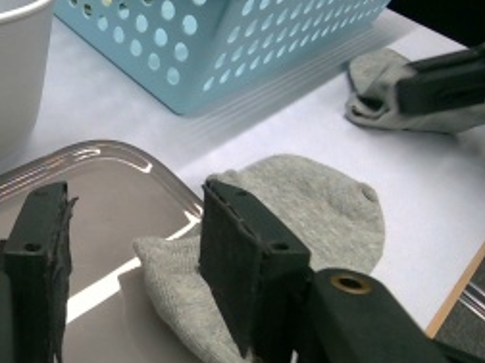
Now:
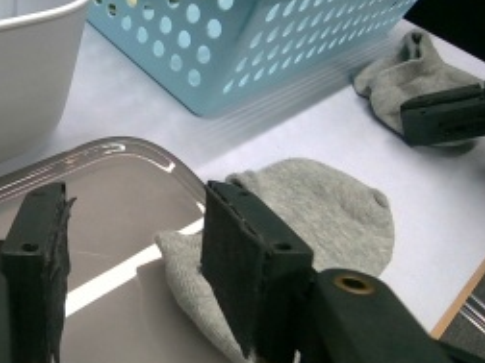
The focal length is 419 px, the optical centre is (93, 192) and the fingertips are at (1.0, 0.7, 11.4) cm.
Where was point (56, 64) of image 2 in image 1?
[24, 67]
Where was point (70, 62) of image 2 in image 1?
[39, 64]
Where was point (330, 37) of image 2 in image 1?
[311, 29]
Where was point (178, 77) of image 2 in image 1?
[157, 76]
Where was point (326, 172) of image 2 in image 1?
[312, 168]
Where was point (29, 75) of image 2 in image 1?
out of view
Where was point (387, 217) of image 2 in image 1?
[376, 212]
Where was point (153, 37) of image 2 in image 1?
[129, 36]
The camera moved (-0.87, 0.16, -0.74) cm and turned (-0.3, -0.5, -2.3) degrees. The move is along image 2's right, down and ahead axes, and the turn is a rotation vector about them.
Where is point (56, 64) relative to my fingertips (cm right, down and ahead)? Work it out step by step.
Same point in image 1: (24, 67)
Lens distortion: small
With the camera's turn undone = (24, 67) rotated by (0.3, 0.5, 2.3) degrees = (33, 62)
Parallax in x = 33 - 56 = -23 px
Pixels from centre = 33 - 93 = -60 px
Depth = (focal length · move right - pixels from centre · move ahead) / parallax = (419 · (-0.87) - (-60) · (-0.74)) / (-23) = (-364.53 - 44.4) / (-23) = -408.93 / (-23) = 17.8 cm
Right of the camera = (x - centre x) · depth / focal length = (56 - 93) · 17.8 / 419 = -1.6 cm
Down from the camera = (y - centre y) · depth / focal length = (64 - 192) · 17.8 / 419 = -5.4 cm
From the fingertips = (right, down, depth) - fingertips = (-1.6, -5.4, 17.8) - (1.0, 0.7, 11.4) = (-2.6, -6.1, 6.4) cm
Between the fingers? no
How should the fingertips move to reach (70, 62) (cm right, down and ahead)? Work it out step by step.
Same point in image 1: (39, 64)
Lens distortion: small
With the camera's turn undone = (39, 64) rotated by (0.3, 0.5, 2.3) degrees = (48, 60)
Parallax in x = 48 - 70 = -22 px
Pixels from centre = 48 - 93 = -45 px
Depth = (focal length · move right - pixels from centre · move ahead) / parallax = (419 · (-0.87) - (-45) · (-0.74)) / (-22) = (-364.53 - 33.3) / (-22) = -397.83 / (-22) = 18.1 cm
Right of the camera = (x - centre x) · depth / focal length = (70 - 93) · 18.1 / 419 = -1.0 cm
Down from the camera = (y - centre y) · depth / focal length = (62 - 192) · 18.1 / 419 = -5.6 cm
From the fingertips = (right, down, depth) - fingertips = (-1.0, -5.6, 18.1) - (1.0, 0.7, 11.4) = (-2.0, -6.3, 6.7) cm
Between the fingers? no
